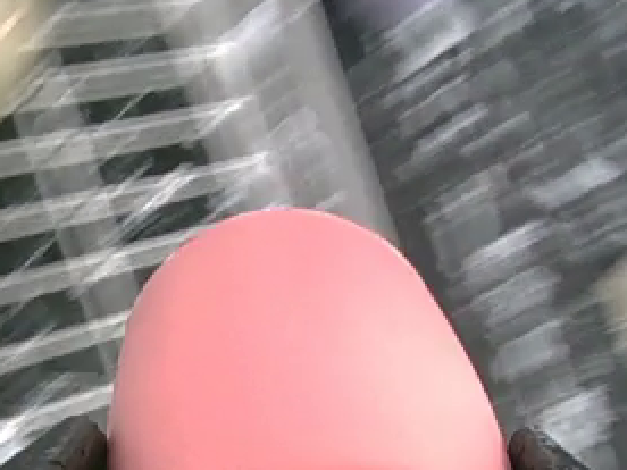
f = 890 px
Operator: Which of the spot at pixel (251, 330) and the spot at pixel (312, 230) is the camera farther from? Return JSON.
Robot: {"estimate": "spot at pixel (312, 230)"}
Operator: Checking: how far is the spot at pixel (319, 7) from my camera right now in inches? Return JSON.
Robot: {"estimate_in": 19.6}
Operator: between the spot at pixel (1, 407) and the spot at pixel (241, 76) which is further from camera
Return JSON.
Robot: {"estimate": "spot at pixel (241, 76)"}
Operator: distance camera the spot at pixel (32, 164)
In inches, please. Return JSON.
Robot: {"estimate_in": 16.1}
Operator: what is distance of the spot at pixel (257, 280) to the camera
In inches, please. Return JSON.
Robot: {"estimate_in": 5.7}
